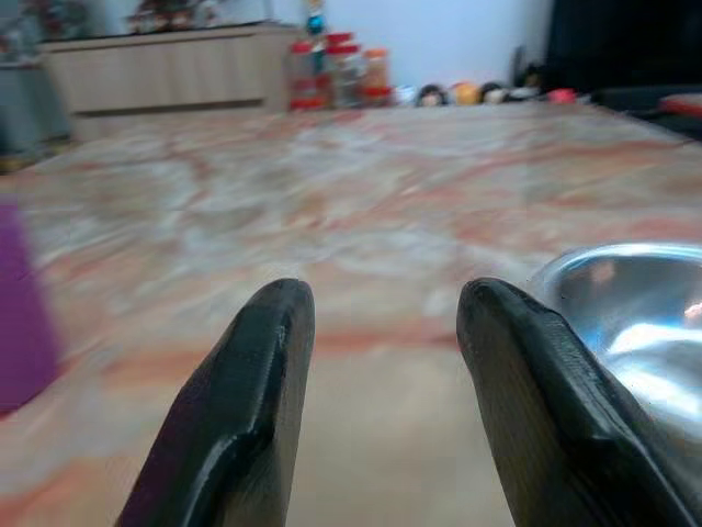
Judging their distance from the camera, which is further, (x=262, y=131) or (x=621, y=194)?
(x=262, y=131)

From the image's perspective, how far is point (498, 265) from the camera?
0.984ft

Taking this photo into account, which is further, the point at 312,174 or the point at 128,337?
the point at 312,174

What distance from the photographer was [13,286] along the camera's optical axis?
0.187 metres

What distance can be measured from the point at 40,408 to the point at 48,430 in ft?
0.058

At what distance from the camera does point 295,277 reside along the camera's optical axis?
301 millimetres

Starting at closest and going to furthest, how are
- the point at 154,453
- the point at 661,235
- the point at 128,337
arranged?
1. the point at 154,453
2. the point at 128,337
3. the point at 661,235

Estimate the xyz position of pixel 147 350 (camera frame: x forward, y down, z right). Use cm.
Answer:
(24.2, 4.8, -11.4)

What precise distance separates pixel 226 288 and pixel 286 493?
238mm

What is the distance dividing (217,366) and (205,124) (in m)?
0.860

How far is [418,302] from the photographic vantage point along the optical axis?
26.5 centimetres

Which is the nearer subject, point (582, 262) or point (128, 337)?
point (582, 262)

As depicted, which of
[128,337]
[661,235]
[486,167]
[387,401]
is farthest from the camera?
[486,167]

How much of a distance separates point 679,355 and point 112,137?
0.872 meters

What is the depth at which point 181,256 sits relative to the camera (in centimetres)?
34.4

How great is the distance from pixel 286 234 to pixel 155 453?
314mm

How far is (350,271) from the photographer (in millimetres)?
303

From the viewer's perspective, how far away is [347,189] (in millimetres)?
458

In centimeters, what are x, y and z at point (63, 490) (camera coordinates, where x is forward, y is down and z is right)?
(16.9, 8.7, -11.2)

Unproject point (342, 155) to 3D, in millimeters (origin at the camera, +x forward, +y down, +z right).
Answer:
(582, -140, -18)

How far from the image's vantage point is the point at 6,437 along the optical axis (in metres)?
0.194

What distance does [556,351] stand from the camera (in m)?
0.066

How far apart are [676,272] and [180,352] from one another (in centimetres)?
24.9
